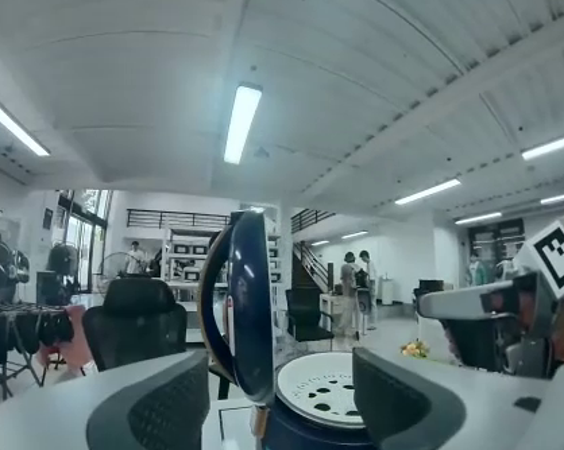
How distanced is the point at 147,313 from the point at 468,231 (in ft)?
23.989

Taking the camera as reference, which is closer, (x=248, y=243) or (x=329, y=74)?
(x=248, y=243)

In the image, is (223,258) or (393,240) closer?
(223,258)

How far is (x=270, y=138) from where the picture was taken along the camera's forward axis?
8.297 feet

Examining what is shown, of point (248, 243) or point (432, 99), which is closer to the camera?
point (248, 243)

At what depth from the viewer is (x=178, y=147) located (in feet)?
8.407

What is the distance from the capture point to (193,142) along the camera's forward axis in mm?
2487

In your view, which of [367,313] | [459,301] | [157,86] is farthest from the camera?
[367,313]

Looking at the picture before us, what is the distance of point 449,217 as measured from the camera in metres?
4.608

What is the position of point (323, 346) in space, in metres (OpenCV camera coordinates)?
(0.618, 1.807, 2.648)

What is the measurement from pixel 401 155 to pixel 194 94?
2.703 meters

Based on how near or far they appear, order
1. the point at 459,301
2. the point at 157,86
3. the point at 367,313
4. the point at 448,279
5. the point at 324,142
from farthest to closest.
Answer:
the point at 448,279
the point at 367,313
the point at 324,142
the point at 157,86
the point at 459,301

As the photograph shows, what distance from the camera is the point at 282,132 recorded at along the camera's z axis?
2429 millimetres

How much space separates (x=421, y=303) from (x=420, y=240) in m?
5.419

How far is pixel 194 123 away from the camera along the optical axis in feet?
7.110

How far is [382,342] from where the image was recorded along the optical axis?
2780 millimetres

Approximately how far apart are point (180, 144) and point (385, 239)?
17.075 ft

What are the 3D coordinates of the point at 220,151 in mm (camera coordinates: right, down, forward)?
(-843, -1032, 2746)

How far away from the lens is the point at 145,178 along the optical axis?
10.431 feet

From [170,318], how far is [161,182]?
3106 millimetres

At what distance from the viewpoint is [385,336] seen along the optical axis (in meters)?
3.079

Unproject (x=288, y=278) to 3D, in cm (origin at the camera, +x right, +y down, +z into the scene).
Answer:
(11.0, 97.2, 362.1)

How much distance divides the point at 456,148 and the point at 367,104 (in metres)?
1.592
